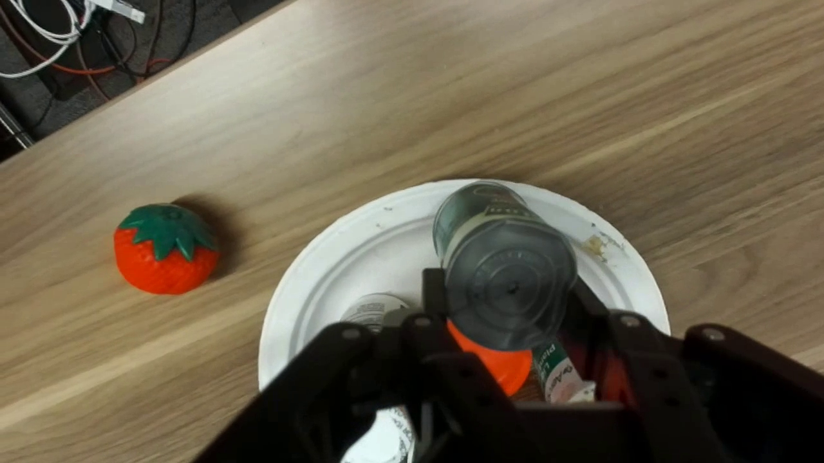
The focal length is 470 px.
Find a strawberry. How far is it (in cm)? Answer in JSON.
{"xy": [167, 254], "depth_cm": 21.2}
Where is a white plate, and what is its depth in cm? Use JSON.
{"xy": [370, 253], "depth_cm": 24.6}
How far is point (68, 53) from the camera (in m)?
1.247
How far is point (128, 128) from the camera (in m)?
0.234
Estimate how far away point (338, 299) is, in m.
0.256
